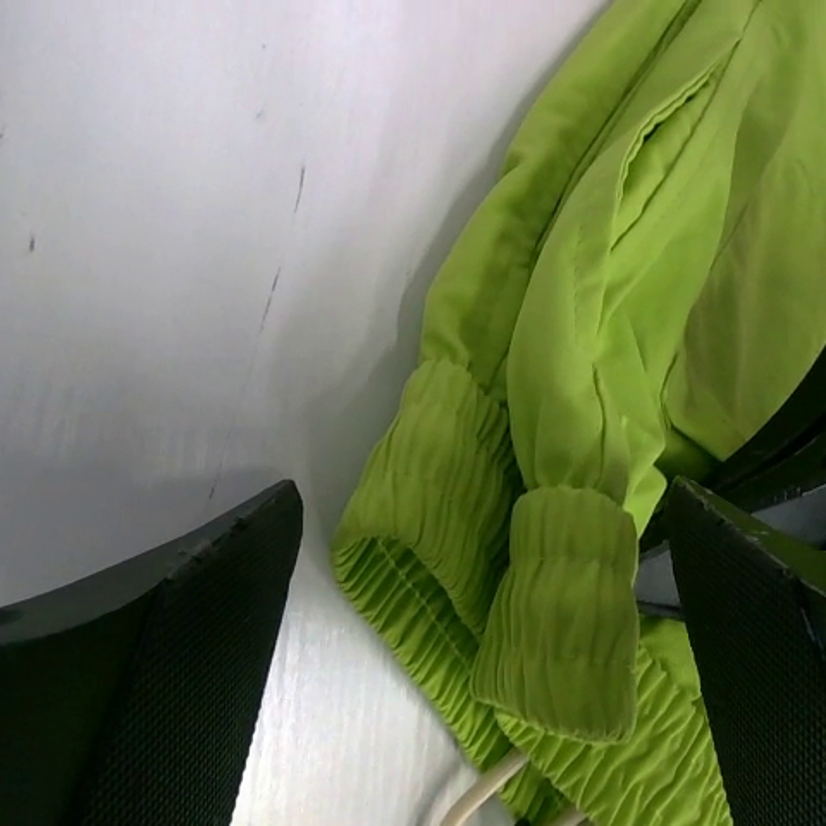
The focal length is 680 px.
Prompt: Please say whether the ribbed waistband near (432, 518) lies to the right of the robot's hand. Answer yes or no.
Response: No.

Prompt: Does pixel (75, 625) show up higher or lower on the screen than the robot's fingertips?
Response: Lower.

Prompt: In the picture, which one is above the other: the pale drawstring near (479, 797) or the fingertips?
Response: The fingertips.

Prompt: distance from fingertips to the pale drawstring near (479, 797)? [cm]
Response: Around 9.2 cm.

